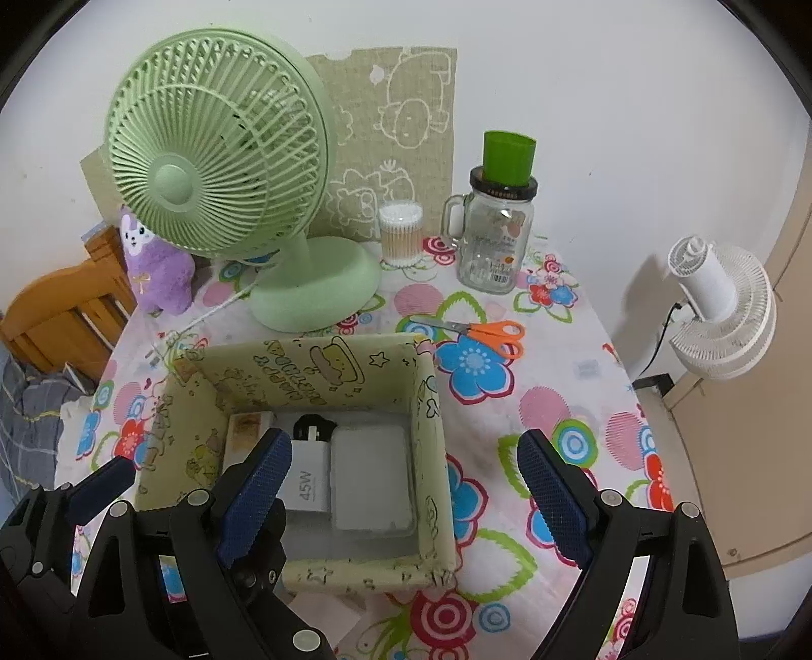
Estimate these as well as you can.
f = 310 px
### How wide must the gripper open to fit around the cotton swab tub at <400, 230>?
1. 5 cm 2. 8 cm
1

### Distance of the pale green fabric box at <432, 421> from the lens?
1. 17 cm 2. 10 cm 3. 28 cm 4. 6 cm
1

### Which is the far one, the cotton swab tub at <400, 230> or the green desk fan at <218, 152>?
1. the cotton swab tub 2. the green desk fan
1

